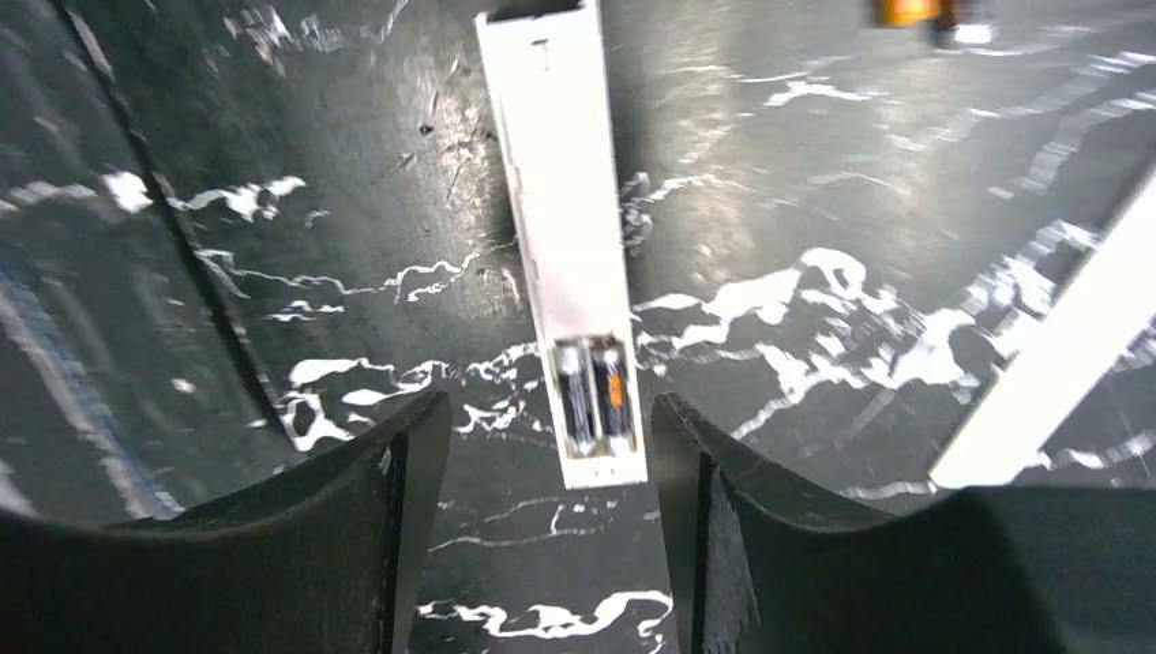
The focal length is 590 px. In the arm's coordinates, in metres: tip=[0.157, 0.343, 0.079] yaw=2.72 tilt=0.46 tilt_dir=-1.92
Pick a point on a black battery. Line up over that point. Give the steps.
Black battery: pixel (567, 353)
Going straight down, the gripper lands at: (556, 341)
Gap right in the picture ≈ 0.003 m
Gap up in the picture ≈ -0.005 m
Picture right, in the arm's axes = (cos(yaw), sin(yaw)) = (cos(2.72), sin(2.72)) = (-0.912, 0.409)
Picture up, in the arm's axes = (-sin(yaw), cos(yaw)) = (-0.409, -0.912)
Move = gap right × picture right + gap up × picture up = 0.003 × (-0.912, 0.409) + (-0.005) × (-0.409, -0.912) = (-0.001, 0.006) m
Goal = tip + move = (0.157, 0.343) + (-0.001, 0.006) = (0.156, 0.349) m
Distance to move = √((-0.001)² + 0.006²) = 0.006 m
Lined up to begin with (within 0.02 m)? 0.006 < 0.02, so yes
